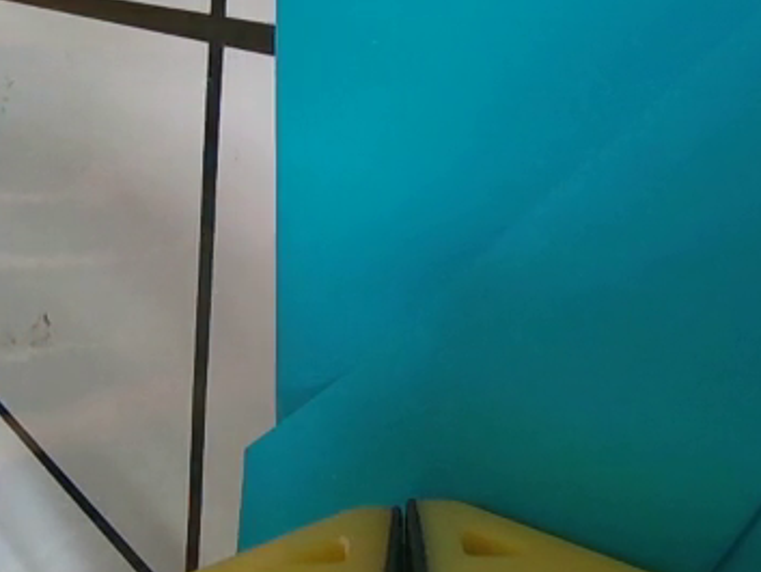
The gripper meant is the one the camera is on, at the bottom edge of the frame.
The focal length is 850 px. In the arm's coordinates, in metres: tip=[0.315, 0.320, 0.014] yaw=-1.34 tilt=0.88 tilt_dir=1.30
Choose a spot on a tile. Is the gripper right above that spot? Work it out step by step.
Tile: at (91, 104)
Where the gripper would land: (444, 532)
Gap right in the image ≈ -0.083 m
Gap up in the image ≈ 0.053 m
Image right, in the arm's axes = (cos(yaw), sin(yaw)) = (cos(-1.34), sin(-1.34)) = (0.229, -0.973)
Image up, in the arm's axes = (-sin(yaw), cos(yaw)) = (0.973, 0.229)
Move = gap right × image right + gap up × image up = -0.083 × (0.229, -0.973) + 0.053 × (0.973, 0.229) = (0.033, 0.093) m
New position = tip + move = (0.315, 0.320) + (0.033, 0.093) = (0.348, 0.413) m
Distance to move = √(0.033² + 0.093²) = 0.099 m
Lined up (within 0.02 m)? 0.099 ≥ 0.02, so no
